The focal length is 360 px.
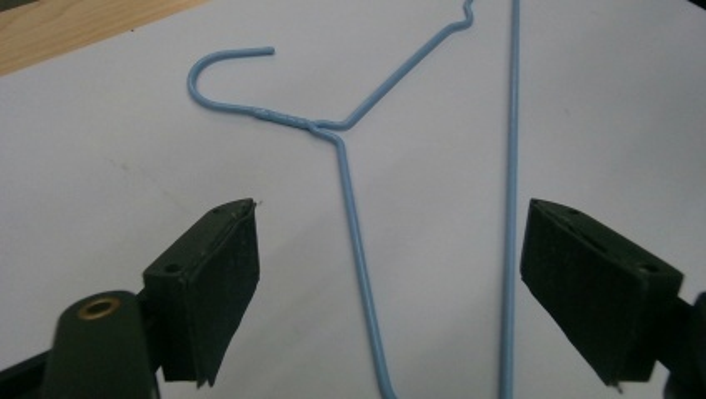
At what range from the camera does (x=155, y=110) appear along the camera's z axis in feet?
0.67

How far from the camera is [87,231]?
0.547 ft

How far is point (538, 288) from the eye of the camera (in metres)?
0.09

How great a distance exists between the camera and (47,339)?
0.471 feet

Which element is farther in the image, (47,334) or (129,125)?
(129,125)

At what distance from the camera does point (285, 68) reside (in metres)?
0.23

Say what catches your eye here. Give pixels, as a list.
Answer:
- hanger [353, 206]

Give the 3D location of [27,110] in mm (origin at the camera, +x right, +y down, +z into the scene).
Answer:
(-178, -49, 196)

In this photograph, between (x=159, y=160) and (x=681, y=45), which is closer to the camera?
(x=159, y=160)

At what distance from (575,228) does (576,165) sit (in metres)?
0.16

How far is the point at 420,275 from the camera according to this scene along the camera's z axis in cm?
17.2

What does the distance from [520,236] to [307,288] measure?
112 mm

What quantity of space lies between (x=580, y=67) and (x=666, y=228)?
0.421 ft

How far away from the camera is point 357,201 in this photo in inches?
7.42

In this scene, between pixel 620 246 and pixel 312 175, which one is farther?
pixel 312 175

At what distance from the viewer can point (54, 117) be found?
0.20 m

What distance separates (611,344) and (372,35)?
0.24 metres

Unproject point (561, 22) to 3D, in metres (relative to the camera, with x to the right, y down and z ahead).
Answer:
(0.166, -0.142, 0.285)
